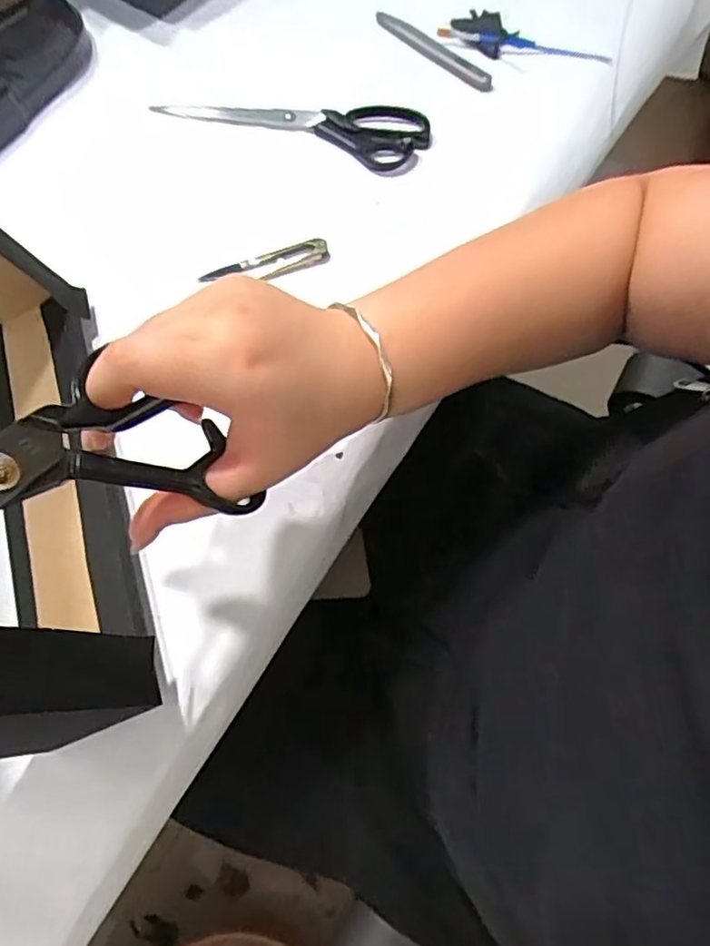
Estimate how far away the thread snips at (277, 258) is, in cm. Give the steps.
Edge pixels: (199, 282), (326, 243)
Actual span ≈ 10.3 cm
Span in pixels = √((326 - 199)² + (282 - 243)²) = 133 px
Focal length ≈ 630 px
Distance from the camera = focal length × actual span / span in pixels = 630 × 10.3 / 133 = 48.8 cm
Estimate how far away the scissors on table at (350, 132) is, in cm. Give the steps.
Edge pixels: (151, 111), (421, 112)
Actual span ≈ 23.4 cm
Span in pixels = √((421 - 151)² + (112 - 111)²) = 270 px
Distance from the camera = focal length × actual span / span in pixels = 630 × 23.4 / 270 = 54.6 cm
